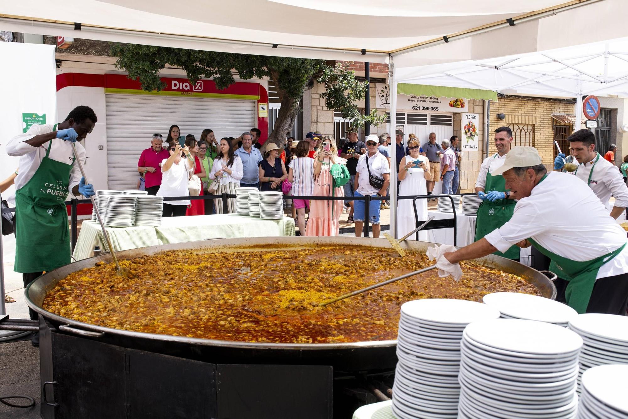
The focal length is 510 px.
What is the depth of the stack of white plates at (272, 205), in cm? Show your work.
Edge pixels: (271, 191), (271, 219)
True span ≈ 32.4 cm
Span in pixels = 219 - 191 = 28 px
Depth = focal length × true span / span in pixels = 510 × 32.4 / 28 = 590.1 cm
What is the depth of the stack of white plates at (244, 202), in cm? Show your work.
Edge pixels: (247, 186), (247, 215)
True span ≈ 34.3 cm
Span in pixels = 215 - 186 = 29 px
Depth = focal length × true span / span in pixels = 510 × 34.3 / 29 = 603.2 cm
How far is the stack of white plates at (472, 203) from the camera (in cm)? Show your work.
Edge pixels: (473, 194), (473, 216)
True span ≈ 27.6 cm
Span in pixels = 216 - 194 = 22 px
Depth = focal length × true span / span in pixels = 510 × 27.6 / 22 = 639.8 cm
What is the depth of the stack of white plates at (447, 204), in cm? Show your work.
Edge pixels: (437, 203), (459, 203)
True span ≈ 29.9 cm
Span in pixels = 459 - 437 = 22 px
Depth = focal length × true span / span in pixels = 510 × 29.9 / 22 = 693.1 cm
